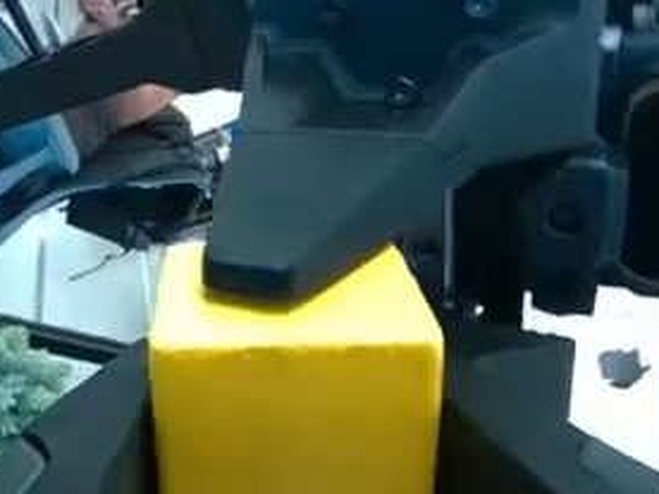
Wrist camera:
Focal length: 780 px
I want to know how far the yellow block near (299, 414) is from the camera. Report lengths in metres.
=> 0.083 m
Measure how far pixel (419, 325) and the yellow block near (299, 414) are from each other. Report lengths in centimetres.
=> 1.6 cm
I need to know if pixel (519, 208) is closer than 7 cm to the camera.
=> no
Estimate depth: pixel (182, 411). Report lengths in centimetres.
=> 8.2 cm
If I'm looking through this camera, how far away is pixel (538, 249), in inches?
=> 6.8 in
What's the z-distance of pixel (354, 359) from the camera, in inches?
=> 3.2 in
